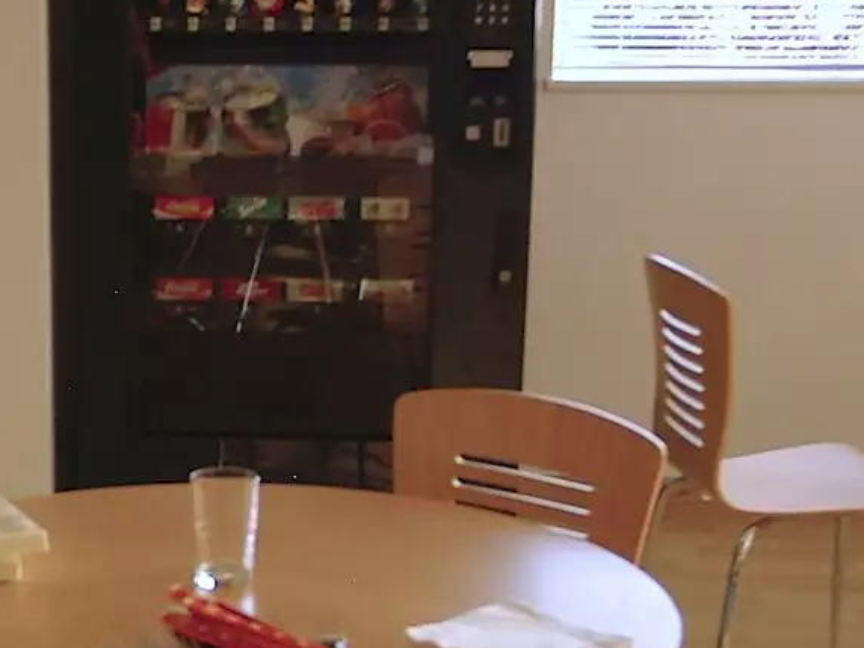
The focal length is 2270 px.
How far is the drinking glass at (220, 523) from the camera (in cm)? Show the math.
Endpoints: (224, 465), (224, 596)
True size ≈ 13.7 cm
Apparent size = 596 − 465 = 131 px
Depth = focal length × true size / apparent size = 2270 × 13.7 / 131 = 237.4 cm
